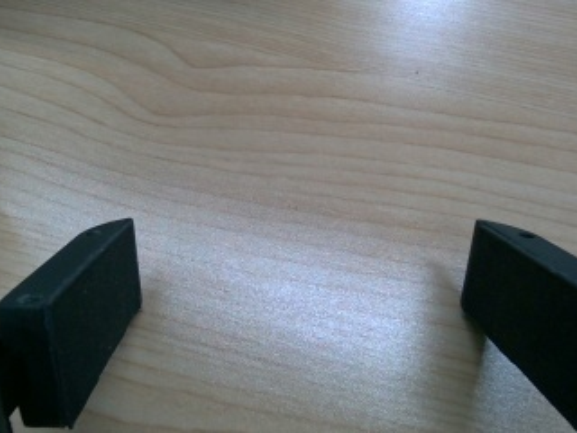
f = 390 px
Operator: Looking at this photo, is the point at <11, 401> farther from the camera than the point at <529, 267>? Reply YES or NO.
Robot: NO
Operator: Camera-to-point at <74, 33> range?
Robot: approximately 19.8 cm
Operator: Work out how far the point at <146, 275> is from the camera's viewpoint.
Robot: approximately 13.9 cm
